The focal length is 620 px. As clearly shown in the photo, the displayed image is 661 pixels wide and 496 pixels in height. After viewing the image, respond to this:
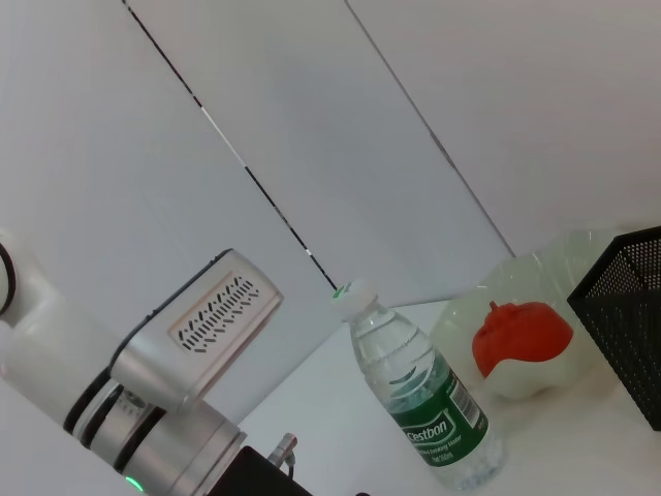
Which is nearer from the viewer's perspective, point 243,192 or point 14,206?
point 14,206

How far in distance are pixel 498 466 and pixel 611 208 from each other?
0.258 m

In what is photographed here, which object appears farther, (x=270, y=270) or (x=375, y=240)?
(x=270, y=270)

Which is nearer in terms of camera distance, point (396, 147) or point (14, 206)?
point (396, 147)

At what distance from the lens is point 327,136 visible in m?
0.816

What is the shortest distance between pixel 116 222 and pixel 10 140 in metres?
0.174

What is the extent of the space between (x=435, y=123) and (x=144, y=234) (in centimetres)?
48.0

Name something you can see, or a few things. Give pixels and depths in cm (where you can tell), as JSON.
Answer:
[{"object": "clear fruit plate", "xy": [465, 311]}, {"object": "reddish orange", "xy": [522, 335], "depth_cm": 52.3}, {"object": "bottle", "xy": [418, 397], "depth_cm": 45.5}]

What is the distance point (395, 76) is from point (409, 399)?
1.182ft

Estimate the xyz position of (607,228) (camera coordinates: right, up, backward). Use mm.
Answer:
(253, 19, -591)

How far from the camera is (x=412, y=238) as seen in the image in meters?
0.817

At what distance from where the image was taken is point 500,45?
553mm

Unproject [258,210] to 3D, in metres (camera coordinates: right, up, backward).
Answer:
(-0.127, 0.064, -1.008)

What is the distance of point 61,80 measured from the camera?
2.941ft

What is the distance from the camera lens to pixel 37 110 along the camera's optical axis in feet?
2.881

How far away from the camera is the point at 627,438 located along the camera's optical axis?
42.0 cm

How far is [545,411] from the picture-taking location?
50.0 cm

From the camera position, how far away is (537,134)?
0.583m
